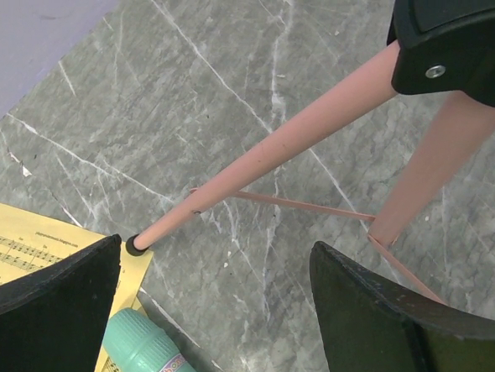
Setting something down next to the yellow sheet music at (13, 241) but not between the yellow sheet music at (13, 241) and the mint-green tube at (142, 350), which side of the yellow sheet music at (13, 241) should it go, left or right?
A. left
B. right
A.

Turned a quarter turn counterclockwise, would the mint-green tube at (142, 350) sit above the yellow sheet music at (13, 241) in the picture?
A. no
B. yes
B.

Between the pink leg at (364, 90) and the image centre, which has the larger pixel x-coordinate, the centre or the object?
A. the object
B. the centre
A.

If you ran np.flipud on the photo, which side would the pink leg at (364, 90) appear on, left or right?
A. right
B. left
A.

